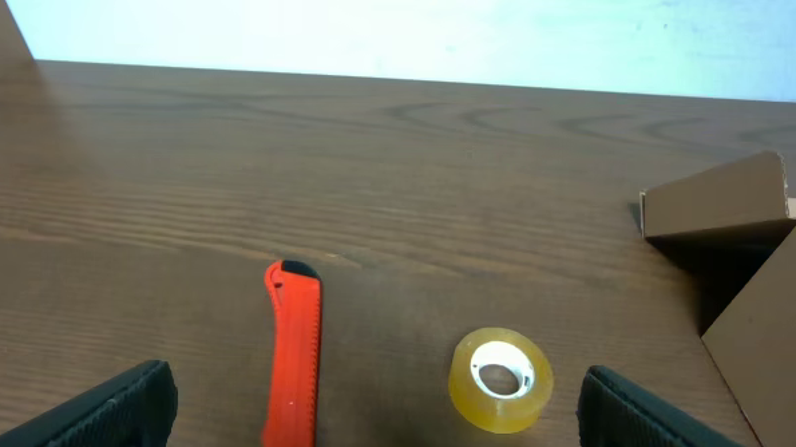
Q: in gripper frame, up/down to the yellow tape roll near [502, 414], in centimeters?
A: 10.8 cm down.
Q: How far apart are the jaw tips and the red box cutter near [292, 280], in centimeters?
A: 19.6 cm.
Q: How far in the gripper's pointing direction does the yellow tape roll near [502, 414] lie beyond the fingertips, in centimeters?
A: 8.8 cm.
Q: Checking alignment with the yellow tape roll near [502, 414]: does the arm go left or right?
A: Right.
